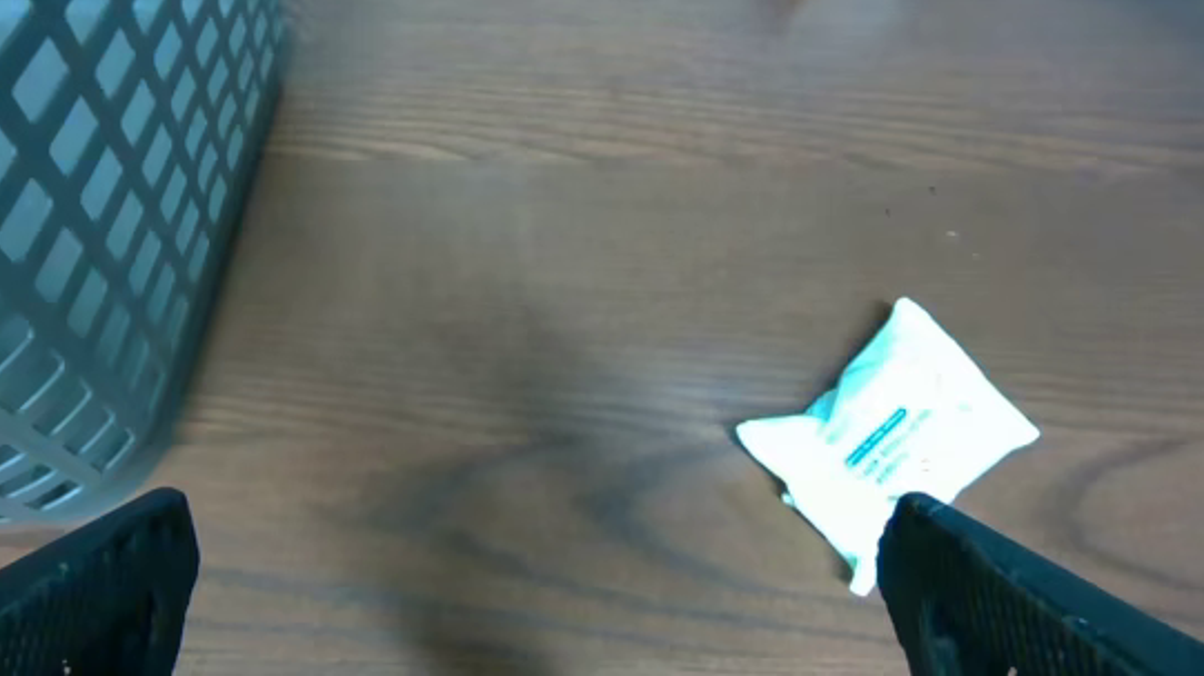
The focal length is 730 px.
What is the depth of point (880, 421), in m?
0.328
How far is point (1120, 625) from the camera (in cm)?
6.1
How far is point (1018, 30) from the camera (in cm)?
53.9
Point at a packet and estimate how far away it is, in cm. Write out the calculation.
Pixel: (915, 423)
Opposite edges: (800, 512), (967, 358)
Apparent span = √((967 − 800)² + (512 − 358)²) = 227 px
Physical span ≈ 11.0 cm
Distance = focal length × physical span / apparent span = 730 × 11.0 / 227 = 35.4 cm
